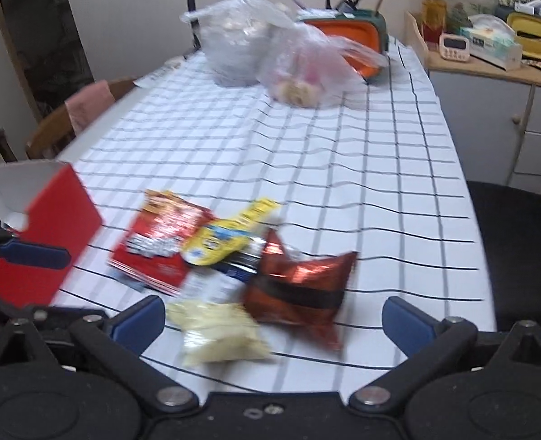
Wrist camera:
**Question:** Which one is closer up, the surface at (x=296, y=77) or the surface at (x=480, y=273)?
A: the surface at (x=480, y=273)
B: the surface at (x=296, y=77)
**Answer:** A

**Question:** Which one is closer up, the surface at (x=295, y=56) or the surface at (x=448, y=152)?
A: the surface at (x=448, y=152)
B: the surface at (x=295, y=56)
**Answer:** A

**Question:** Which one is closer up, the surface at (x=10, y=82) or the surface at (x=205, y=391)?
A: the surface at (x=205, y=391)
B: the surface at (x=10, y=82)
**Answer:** A

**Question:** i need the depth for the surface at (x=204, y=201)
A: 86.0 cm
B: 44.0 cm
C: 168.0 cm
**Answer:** B

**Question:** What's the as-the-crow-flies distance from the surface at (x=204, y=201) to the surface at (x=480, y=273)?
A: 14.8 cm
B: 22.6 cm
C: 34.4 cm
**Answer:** C

